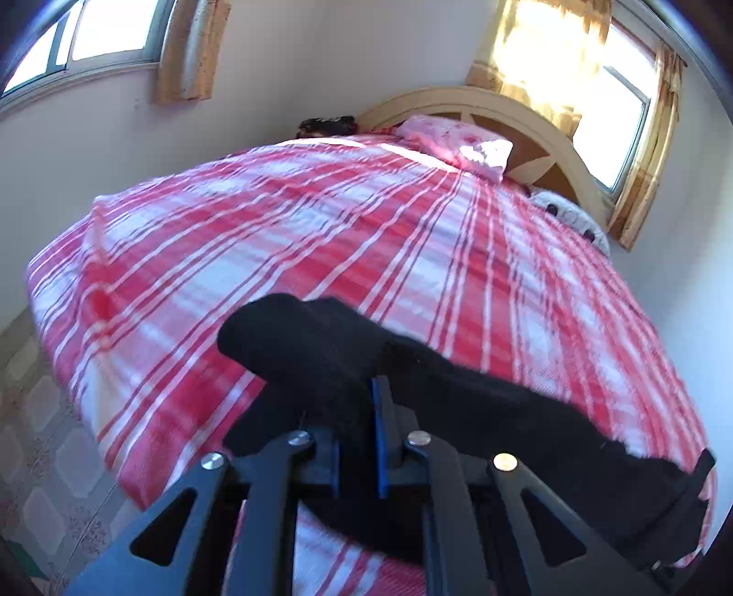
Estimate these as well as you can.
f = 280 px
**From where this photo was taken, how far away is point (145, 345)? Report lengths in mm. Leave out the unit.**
152

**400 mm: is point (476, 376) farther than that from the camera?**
no

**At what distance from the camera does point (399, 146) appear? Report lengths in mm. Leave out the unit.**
1007

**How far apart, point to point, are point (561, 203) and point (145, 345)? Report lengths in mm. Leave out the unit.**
1593

